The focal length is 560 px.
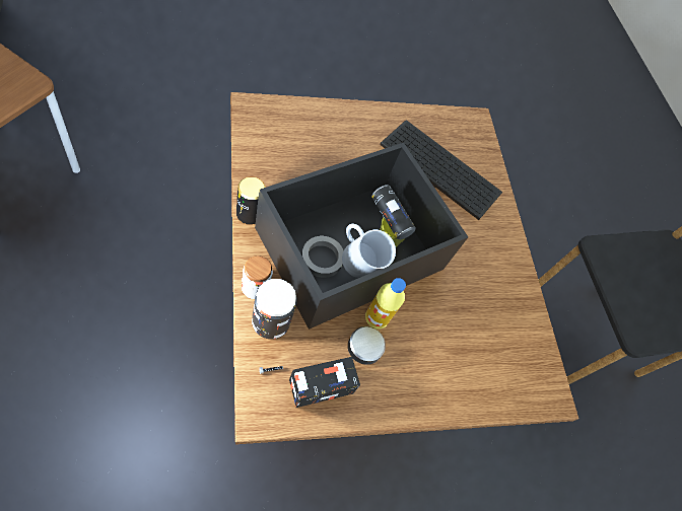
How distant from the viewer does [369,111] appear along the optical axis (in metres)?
1.688

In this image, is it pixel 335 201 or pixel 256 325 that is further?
pixel 335 201

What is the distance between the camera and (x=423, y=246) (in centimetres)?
148.8

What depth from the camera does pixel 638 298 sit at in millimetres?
1868

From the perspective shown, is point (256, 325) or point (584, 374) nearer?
point (256, 325)

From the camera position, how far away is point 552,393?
136.1 cm

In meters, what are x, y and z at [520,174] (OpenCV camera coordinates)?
(0.847, -0.382, 2.658)

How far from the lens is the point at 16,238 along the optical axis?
79.95 inches

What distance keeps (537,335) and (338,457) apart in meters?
0.833

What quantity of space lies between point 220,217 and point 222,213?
2.1 cm

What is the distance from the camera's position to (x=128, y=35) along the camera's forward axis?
2.597 metres

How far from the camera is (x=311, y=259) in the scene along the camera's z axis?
140.5 centimetres

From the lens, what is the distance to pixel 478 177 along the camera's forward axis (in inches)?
63.86

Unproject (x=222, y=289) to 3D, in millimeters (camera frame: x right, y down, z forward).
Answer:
(-441, 126, 2092)

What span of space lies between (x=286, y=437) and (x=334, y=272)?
1.328 feet

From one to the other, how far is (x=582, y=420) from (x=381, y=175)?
1317mm

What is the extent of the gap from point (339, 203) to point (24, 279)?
121.9 cm

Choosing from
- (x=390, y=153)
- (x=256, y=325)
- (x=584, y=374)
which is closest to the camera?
(x=256, y=325)

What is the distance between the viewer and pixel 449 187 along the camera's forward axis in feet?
5.208

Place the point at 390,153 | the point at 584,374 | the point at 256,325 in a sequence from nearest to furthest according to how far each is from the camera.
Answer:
the point at 256,325, the point at 390,153, the point at 584,374

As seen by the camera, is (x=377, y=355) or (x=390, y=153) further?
(x=390, y=153)

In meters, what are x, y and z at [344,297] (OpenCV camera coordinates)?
(0.008, 0.093, 1.242)

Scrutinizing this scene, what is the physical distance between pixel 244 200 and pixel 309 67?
1605 millimetres
